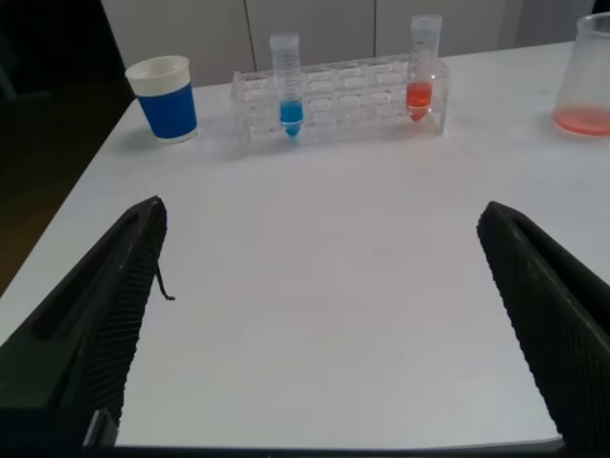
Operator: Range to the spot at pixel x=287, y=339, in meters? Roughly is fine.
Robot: 0.29 meters
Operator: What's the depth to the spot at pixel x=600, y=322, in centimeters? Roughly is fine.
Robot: 8 centimeters
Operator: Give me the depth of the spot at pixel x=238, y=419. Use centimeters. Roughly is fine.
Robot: 25 centimeters
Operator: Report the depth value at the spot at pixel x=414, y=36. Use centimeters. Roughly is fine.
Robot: 43 centimeters
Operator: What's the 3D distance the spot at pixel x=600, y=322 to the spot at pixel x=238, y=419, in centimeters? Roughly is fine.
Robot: 22 centimeters
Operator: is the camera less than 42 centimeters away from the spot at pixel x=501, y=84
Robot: nope
